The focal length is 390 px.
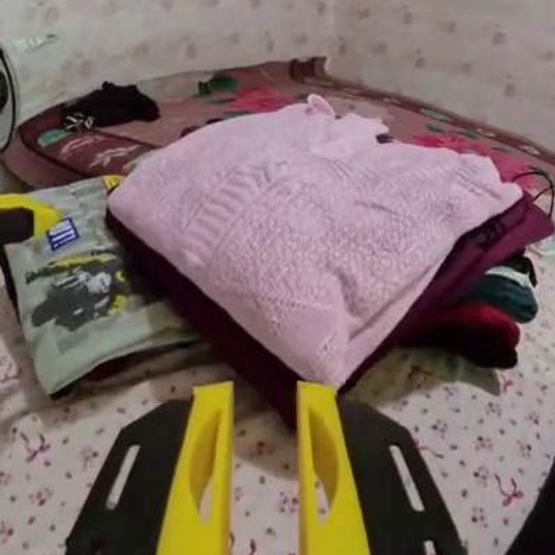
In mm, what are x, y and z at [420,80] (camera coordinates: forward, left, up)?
(2238, -854, 1242)

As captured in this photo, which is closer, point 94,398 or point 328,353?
point 328,353

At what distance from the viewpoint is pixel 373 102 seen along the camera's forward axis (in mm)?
2040

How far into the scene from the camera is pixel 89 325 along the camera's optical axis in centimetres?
31.2

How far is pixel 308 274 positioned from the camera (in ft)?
0.901

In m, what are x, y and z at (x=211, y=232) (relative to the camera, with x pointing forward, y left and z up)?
(0.311, 0.052, 0.037)

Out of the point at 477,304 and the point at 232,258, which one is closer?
the point at 232,258

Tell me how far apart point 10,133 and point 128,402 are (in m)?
1.343

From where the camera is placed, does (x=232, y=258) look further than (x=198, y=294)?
No

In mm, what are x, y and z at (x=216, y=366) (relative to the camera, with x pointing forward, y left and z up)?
(371, 60, -85)

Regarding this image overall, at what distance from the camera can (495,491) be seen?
27.0cm

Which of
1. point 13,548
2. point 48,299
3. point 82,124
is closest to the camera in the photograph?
point 13,548

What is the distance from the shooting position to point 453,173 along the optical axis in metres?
0.337

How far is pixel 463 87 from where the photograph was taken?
81.38 inches

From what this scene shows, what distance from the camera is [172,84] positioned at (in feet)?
6.220

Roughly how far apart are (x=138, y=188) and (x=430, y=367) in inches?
13.63

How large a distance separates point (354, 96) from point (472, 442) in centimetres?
216.4

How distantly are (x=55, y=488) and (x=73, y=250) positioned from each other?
22.9 centimetres

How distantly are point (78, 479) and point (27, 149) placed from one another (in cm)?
162.4

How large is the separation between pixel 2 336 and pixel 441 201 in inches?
19.60

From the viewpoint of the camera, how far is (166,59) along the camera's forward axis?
1821 mm

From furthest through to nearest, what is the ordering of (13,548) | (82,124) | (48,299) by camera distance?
1. (82,124)
2. (48,299)
3. (13,548)

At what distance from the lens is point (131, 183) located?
0.387m
